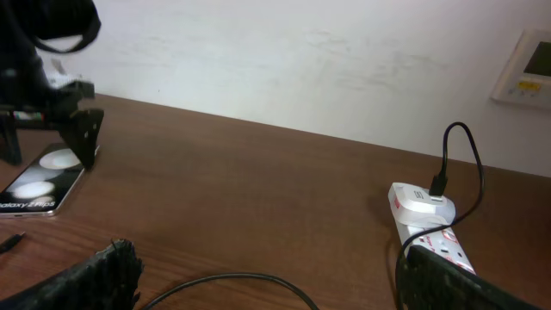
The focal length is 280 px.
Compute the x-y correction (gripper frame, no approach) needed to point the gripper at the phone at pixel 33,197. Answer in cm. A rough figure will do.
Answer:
left: 29 cm / down: 11 cm
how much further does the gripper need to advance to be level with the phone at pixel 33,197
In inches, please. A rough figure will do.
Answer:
8 in
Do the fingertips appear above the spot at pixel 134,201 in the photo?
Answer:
no
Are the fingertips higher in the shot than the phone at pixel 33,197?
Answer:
no
